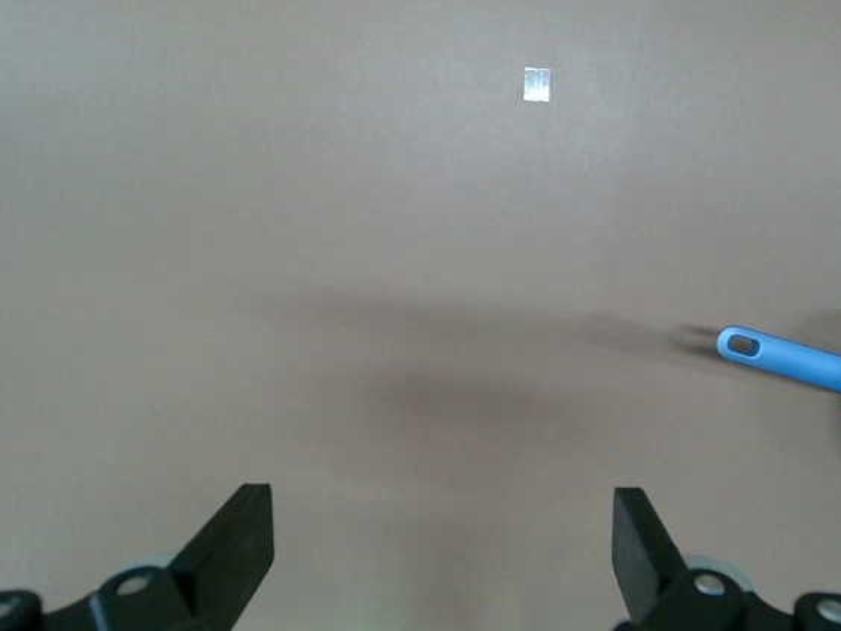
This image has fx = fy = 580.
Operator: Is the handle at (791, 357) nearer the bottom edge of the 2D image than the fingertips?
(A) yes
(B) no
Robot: B
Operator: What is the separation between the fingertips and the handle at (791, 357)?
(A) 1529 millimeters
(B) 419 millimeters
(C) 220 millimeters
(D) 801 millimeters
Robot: B
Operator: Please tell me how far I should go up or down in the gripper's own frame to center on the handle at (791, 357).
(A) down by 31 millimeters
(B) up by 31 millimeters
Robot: A
